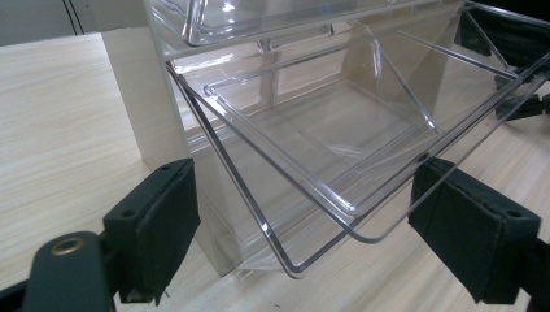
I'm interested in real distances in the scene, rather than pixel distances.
I'd like to know the distance between point 388,233 and point 323,163. Reply in plain English. Looks like 7.9 cm.
I'd like to know the distance between point 479,169 and point 273,226. Reply in plain English. Looks like 21.2 cm.
I'd like to know the distance between point 375,286 and point 286,129. Reply in plain English. Looks like 15.6 cm.
Does point 375,286 appear closer to the camera than point 323,163 in this picture? yes
Please tell me the depth of point 273,226 as seen from the camera. Reply in plain English. I'd estimate 20.1 cm.
In this picture, how far from the camera is point 132,183? Reply in plain English. The camera is 21.5 cm from point 132,183.
Checking: how far is point 286,129 from my camera right now? Reply in plain English. Point 286,129 sits about 27.6 cm away.
